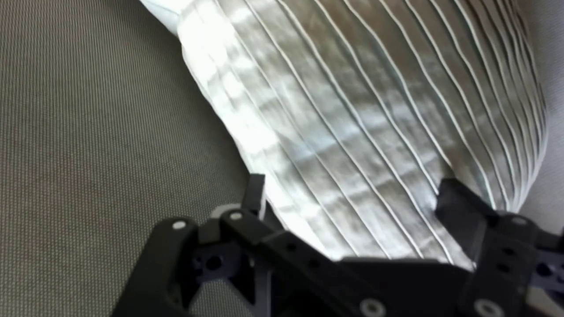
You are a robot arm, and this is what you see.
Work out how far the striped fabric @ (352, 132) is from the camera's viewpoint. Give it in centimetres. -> 16.4 cm.
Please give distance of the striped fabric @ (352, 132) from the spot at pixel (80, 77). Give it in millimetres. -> 158 mm.
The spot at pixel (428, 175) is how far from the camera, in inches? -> 6.6 in.
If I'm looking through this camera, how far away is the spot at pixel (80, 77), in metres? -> 0.187 m.
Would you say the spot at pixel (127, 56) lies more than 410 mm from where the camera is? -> No.
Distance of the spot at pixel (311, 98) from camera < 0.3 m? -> Yes.
